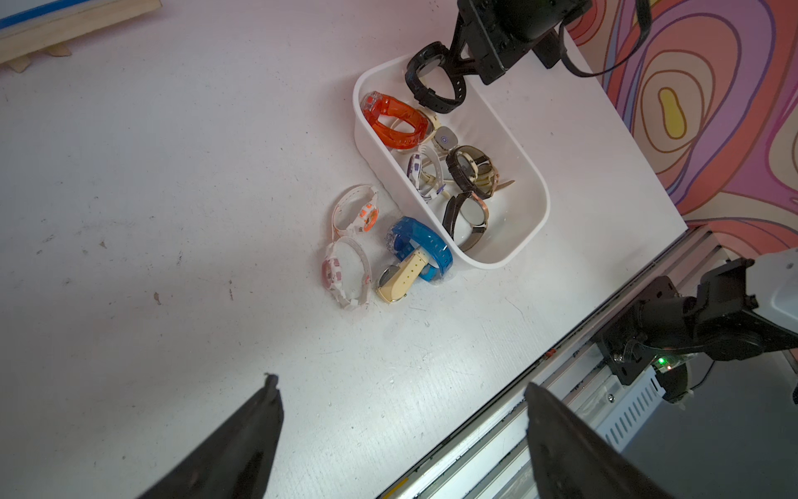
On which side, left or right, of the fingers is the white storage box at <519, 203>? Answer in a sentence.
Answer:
The side of the gripper that the white storage box at <519, 203> is on is the right.
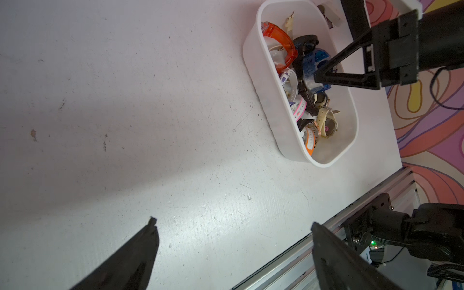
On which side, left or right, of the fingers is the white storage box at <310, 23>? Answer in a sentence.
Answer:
The side of the gripper that the white storage box at <310, 23> is on is the right.
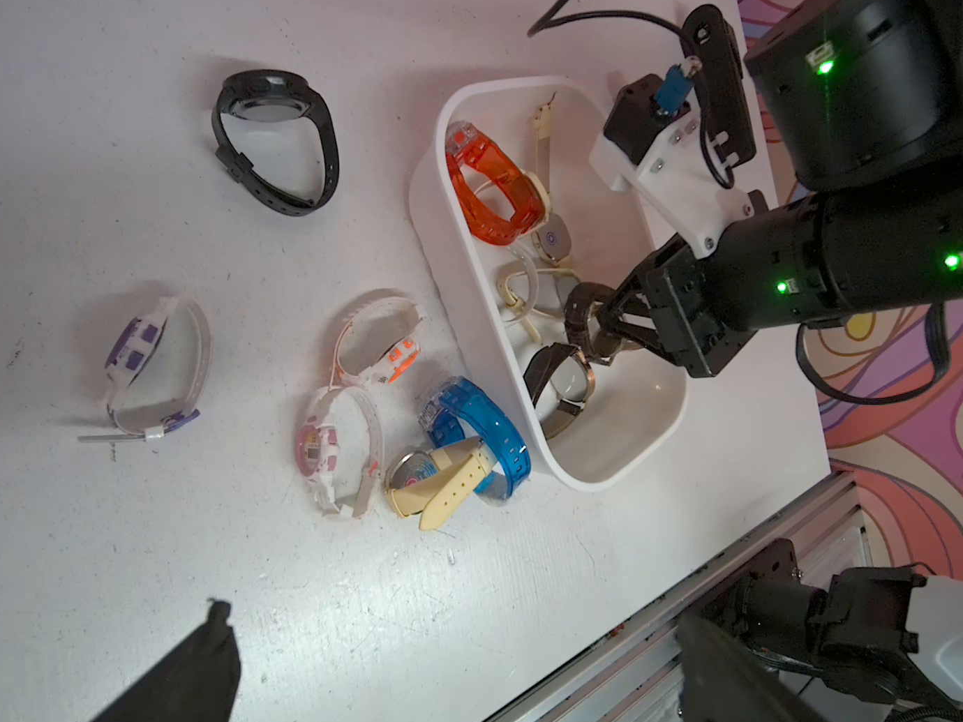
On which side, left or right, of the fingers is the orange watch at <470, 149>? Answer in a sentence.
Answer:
The side of the gripper that the orange watch at <470, 149> is on is the right.
